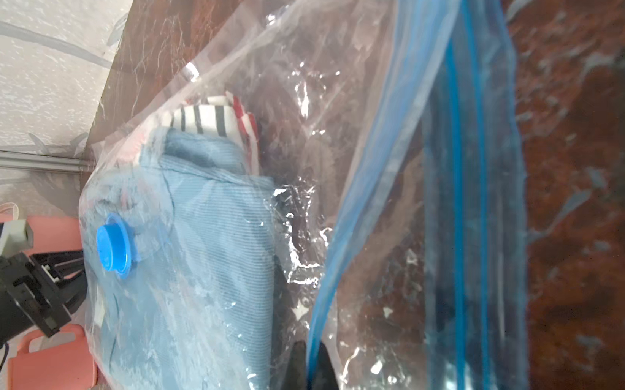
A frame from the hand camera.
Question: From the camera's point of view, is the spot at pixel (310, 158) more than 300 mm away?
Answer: no

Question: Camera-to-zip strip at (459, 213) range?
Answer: 92 mm

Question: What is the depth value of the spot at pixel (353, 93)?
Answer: 122 mm

